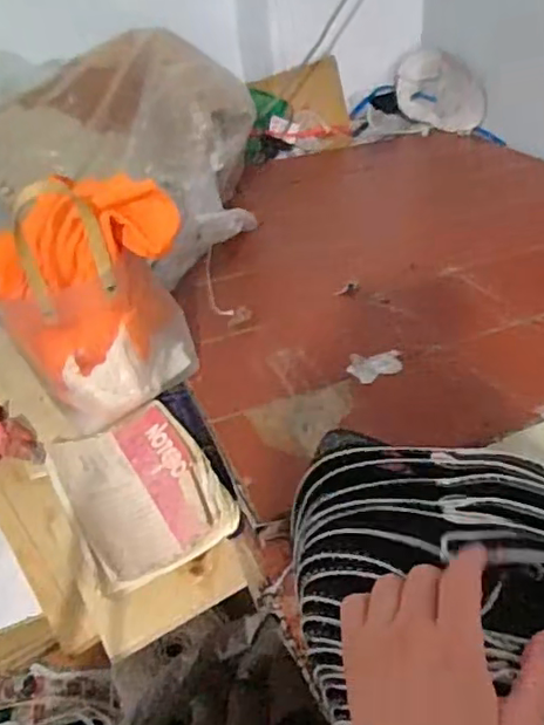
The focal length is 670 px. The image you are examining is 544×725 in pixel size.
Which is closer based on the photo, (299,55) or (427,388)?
(427,388)

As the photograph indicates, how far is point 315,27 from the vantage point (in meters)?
1.315

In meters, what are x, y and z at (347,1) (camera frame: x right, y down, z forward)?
(0.150, -0.714, 1.324)

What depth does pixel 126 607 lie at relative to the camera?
566 mm

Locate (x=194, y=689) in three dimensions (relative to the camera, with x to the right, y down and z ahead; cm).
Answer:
(-10.5, 44.0, 90.4)

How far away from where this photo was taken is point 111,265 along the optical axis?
612 mm

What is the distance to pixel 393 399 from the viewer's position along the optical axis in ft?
2.259

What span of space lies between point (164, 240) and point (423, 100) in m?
1.080

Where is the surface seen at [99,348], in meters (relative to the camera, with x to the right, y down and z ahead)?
(-0.170, -0.014, 0.666)

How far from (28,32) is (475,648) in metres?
1.448

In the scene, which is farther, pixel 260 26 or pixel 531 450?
pixel 260 26

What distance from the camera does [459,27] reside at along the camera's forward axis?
1.368 metres

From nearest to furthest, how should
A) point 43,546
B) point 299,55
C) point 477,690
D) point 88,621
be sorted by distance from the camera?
1. point 477,690
2. point 88,621
3. point 43,546
4. point 299,55

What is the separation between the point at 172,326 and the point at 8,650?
1.165ft

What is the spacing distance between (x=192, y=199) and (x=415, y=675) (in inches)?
29.85

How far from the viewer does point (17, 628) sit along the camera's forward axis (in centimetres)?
62.1

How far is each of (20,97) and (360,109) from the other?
74.1 cm

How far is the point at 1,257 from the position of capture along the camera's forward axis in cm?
67.5

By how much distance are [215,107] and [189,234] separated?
18.0cm

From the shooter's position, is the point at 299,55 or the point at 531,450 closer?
the point at 531,450

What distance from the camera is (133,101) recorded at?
101.6 cm

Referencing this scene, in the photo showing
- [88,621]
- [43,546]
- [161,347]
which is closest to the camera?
[88,621]

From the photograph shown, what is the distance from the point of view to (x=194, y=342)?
0.786 metres
